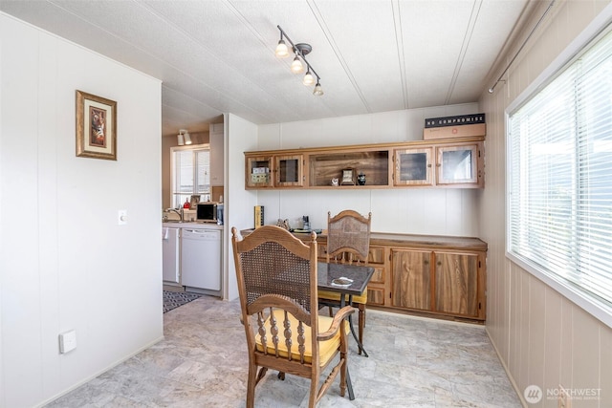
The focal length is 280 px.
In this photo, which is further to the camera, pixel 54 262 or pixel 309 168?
pixel 309 168

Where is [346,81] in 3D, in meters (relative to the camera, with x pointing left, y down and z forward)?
(-0.40, -1.20, 2.79)

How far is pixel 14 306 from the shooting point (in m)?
1.76

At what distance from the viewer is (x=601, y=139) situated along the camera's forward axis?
3.87 feet

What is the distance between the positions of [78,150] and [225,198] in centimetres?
186

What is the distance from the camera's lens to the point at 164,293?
4.14 m

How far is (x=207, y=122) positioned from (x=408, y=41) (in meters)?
3.15

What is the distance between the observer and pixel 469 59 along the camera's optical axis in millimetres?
2340

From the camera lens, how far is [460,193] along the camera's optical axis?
11.3ft

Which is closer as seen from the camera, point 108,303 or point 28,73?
point 28,73

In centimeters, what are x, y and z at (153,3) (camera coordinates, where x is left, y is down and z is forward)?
(88, -116, 164)

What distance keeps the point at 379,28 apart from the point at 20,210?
2.59 metres

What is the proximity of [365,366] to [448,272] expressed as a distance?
4.64ft

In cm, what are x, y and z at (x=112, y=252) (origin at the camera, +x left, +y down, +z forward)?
(160, 40, 235)

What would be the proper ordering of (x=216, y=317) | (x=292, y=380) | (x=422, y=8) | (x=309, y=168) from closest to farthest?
1. (x=422, y=8)
2. (x=292, y=380)
3. (x=216, y=317)
4. (x=309, y=168)

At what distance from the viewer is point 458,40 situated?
2045 mm

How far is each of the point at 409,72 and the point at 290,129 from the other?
2.11m

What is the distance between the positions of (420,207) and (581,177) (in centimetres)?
232

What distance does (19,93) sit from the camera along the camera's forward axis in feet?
5.85

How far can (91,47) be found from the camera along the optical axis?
2129 millimetres

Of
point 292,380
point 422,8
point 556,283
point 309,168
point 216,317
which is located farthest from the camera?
point 309,168

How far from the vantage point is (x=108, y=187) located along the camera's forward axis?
232 centimetres
